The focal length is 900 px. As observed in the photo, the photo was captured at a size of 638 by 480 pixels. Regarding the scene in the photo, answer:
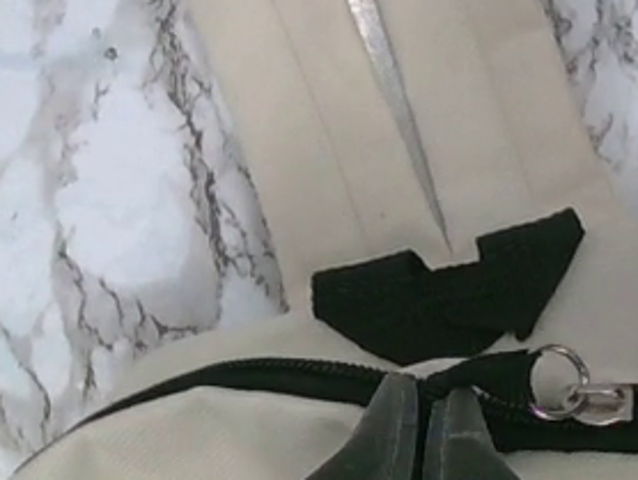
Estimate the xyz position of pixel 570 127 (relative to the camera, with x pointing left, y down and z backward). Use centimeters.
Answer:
(-8.2, -3.7, -28.6)

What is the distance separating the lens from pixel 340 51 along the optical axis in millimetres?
294

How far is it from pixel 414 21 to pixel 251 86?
0.056 meters

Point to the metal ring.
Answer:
[565,384]

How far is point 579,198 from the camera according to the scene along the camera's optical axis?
28.5cm

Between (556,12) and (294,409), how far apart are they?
7.01 inches

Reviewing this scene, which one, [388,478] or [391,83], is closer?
[388,478]

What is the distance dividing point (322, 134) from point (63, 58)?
85 mm

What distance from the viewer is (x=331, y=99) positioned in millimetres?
294

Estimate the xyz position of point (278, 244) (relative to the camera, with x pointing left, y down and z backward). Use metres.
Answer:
(0.012, 0.002, -0.296)

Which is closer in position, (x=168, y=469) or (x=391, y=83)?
(x=168, y=469)

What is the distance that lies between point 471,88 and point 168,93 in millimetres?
97

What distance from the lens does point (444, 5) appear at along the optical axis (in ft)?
0.955

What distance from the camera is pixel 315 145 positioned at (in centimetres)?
29.5

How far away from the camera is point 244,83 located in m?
0.298

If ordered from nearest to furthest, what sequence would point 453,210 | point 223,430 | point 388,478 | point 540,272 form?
point 388,478 < point 223,430 < point 540,272 < point 453,210

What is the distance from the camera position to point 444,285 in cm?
23.7

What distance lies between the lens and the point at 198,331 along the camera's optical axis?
11.71 inches
